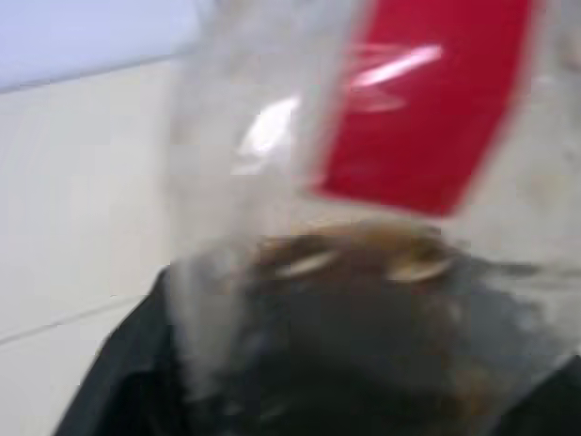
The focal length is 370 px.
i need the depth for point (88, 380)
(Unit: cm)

6.1 cm

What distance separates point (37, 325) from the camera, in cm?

17.8 cm

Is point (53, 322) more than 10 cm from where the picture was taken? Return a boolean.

True

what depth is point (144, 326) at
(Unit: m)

0.068 m

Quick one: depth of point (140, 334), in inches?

2.6 in

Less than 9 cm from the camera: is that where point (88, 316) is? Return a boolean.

False

